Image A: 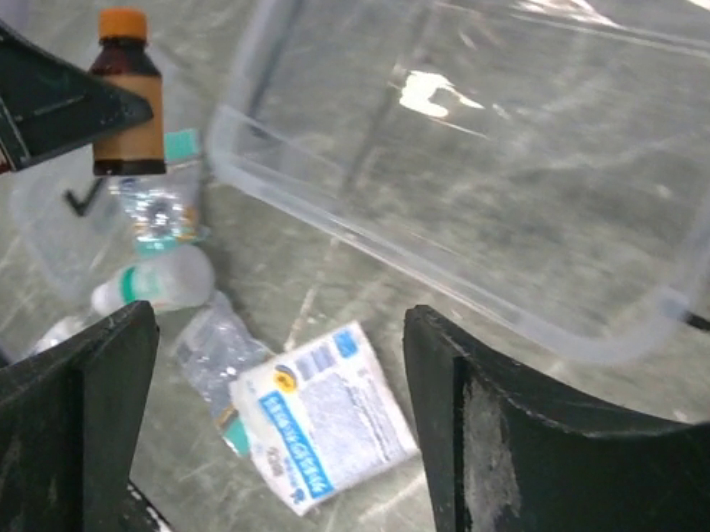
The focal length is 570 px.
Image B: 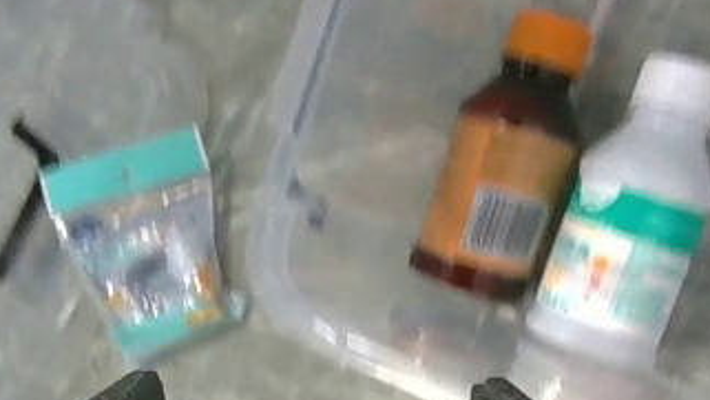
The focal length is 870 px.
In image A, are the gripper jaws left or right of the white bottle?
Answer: Right.
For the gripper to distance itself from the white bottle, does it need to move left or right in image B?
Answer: Left.
